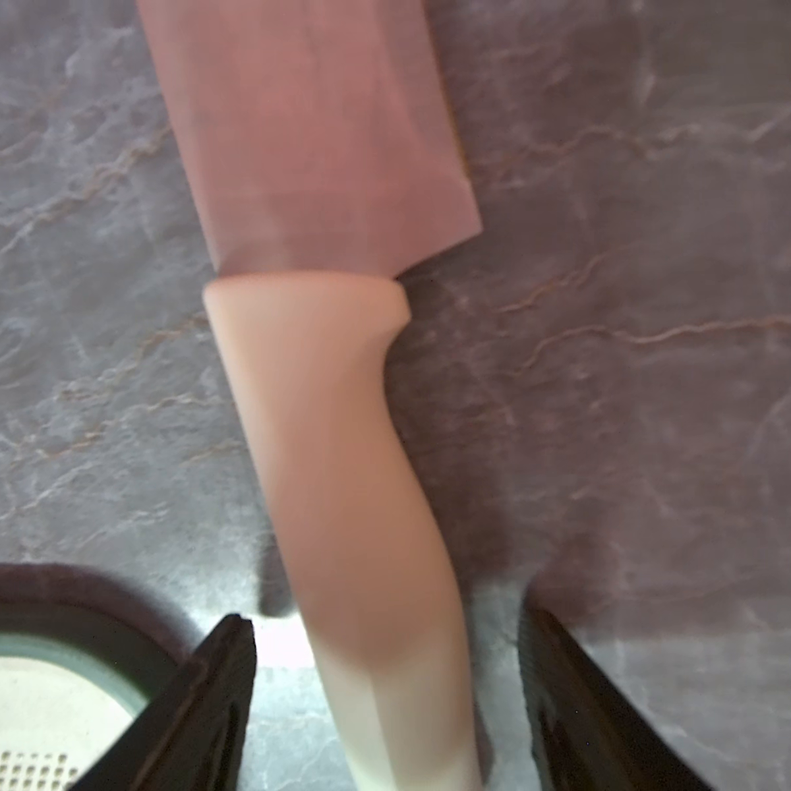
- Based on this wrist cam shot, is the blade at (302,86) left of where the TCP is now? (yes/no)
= yes
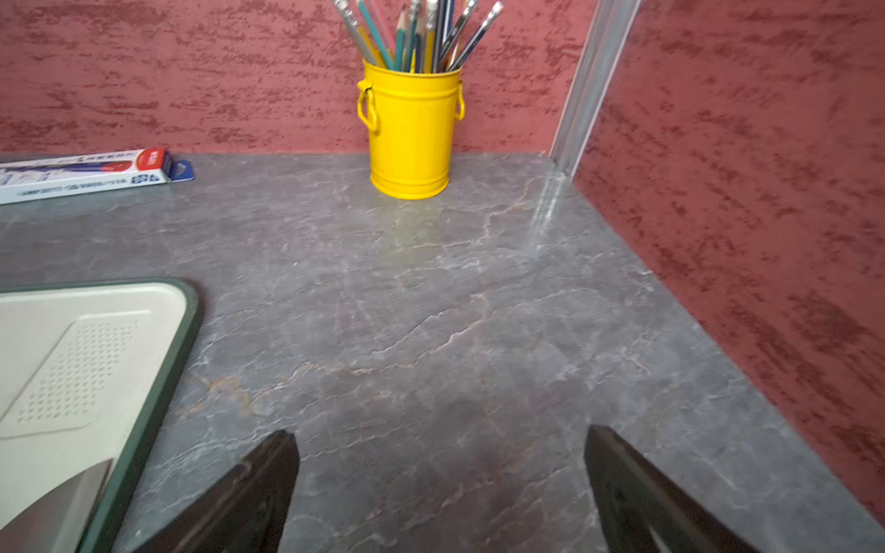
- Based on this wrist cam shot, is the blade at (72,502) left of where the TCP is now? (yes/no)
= yes
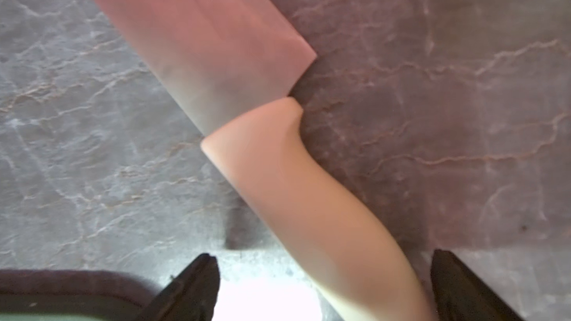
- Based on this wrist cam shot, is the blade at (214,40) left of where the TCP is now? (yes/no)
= yes
